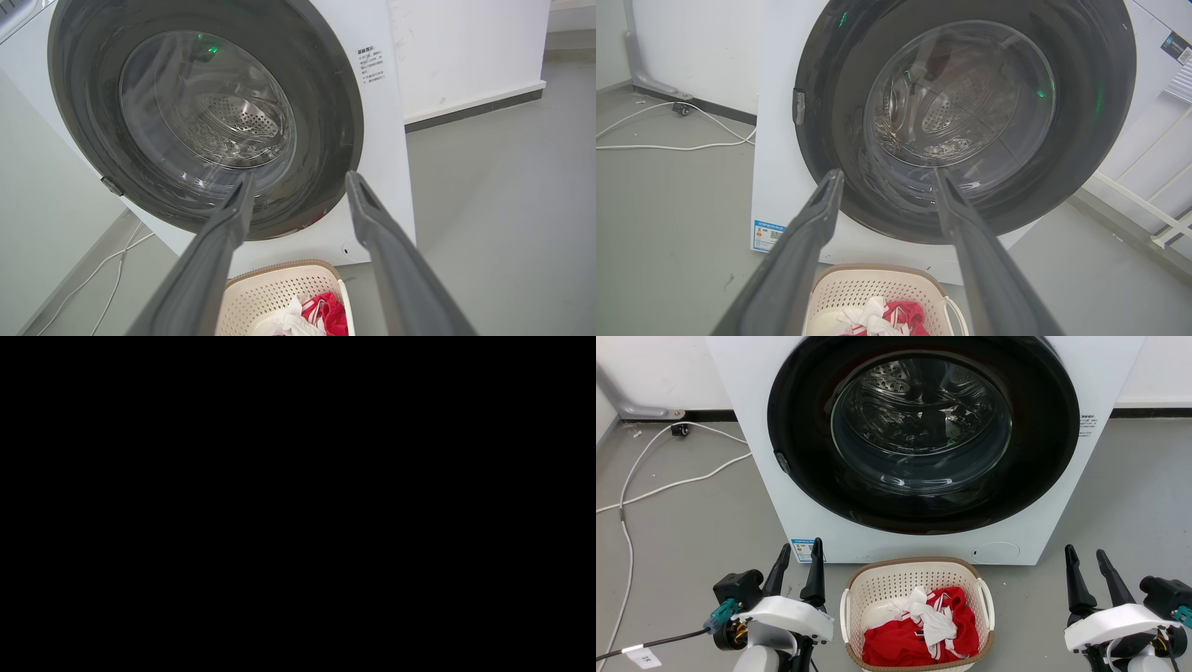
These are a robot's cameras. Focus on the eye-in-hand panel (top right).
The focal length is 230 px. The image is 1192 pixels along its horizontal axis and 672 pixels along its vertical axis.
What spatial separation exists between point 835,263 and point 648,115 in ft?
3.122

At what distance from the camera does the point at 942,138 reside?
447 millimetres

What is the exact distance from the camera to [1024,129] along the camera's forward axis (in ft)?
1.310

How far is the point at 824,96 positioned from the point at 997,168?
0.340 m

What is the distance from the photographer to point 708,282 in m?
0.492

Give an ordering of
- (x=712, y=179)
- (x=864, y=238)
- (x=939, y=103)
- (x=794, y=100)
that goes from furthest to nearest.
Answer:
(x=712, y=179) → (x=864, y=238) → (x=939, y=103) → (x=794, y=100)

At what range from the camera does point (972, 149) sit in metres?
0.461

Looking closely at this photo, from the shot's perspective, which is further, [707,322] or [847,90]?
[707,322]

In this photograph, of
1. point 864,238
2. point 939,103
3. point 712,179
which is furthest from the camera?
point 712,179

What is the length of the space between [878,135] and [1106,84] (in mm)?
344

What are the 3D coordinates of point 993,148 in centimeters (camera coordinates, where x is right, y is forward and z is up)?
(19.8, 44.6, 2.6)

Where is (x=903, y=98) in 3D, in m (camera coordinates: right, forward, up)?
(0.019, 0.386, 0.107)

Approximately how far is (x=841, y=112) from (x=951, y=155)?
9.48 inches

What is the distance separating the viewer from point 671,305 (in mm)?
433

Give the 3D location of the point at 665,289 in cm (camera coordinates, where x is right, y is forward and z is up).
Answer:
(-47.9, 45.0, -27.0)

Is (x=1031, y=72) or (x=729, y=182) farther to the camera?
(x=729, y=182)

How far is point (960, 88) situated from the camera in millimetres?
388

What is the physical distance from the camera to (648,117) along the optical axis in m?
0.835

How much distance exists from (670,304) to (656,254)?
0.133m

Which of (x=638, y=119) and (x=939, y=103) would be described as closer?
(x=939, y=103)

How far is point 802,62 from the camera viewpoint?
0.949ft

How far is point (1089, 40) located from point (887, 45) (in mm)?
263

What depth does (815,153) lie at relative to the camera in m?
0.360
